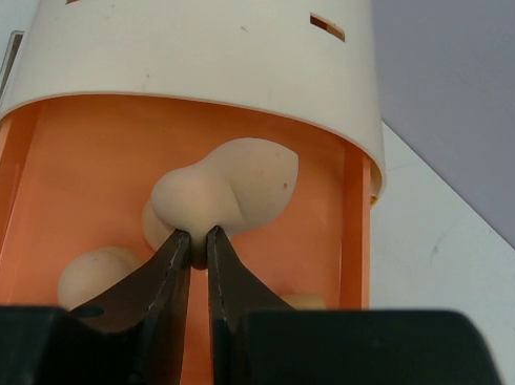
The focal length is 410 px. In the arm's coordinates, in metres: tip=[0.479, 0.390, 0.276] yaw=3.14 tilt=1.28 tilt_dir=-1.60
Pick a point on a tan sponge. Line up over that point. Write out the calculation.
Tan sponge: pixel (244, 183)
Where the gripper would land: (199, 236)
Offset right in the picture ~ 0.015 m
Offset up in the picture ~ 0.016 m
Picture right, in the arm's axes = (cos(yaw), sin(yaw)) = (cos(3.14), sin(3.14)) = (-1.000, 0.002)
Picture up, in the arm's axes = (-sin(yaw), cos(yaw)) = (-0.002, -1.000)
Move = offset right * picture right + offset up * picture up = 0.015 * (-1.000, 0.002) + 0.016 * (-0.002, -1.000) = (-0.015, -0.016) m
New position = tip + move = (0.479, 0.390) + (-0.015, -0.016) = (0.464, 0.374) m
Distance to move = sqrt((-0.015)**2 + (-0.016)**2) = 0.022 m
Lined up to begin with (within 0.02 m)? 0.022 >= 0.02, so no
